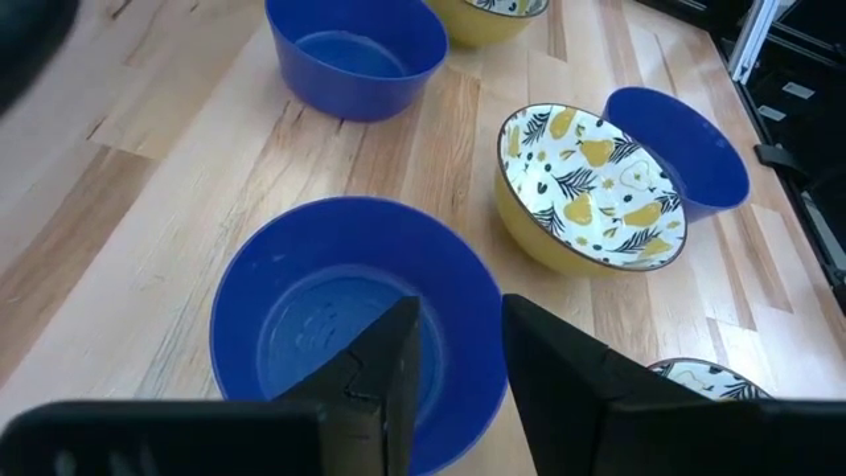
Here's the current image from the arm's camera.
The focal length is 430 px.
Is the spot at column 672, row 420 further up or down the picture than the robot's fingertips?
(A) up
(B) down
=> B
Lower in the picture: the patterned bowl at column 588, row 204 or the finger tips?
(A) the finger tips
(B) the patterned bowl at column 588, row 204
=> A
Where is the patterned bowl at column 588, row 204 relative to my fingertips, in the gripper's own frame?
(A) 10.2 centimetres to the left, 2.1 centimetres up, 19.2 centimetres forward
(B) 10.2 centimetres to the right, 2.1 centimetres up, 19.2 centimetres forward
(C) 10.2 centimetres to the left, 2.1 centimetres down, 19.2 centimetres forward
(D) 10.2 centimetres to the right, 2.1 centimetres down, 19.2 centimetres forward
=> D
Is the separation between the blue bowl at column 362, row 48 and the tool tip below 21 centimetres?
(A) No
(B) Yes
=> A
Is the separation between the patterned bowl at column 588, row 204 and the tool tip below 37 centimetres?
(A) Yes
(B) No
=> A
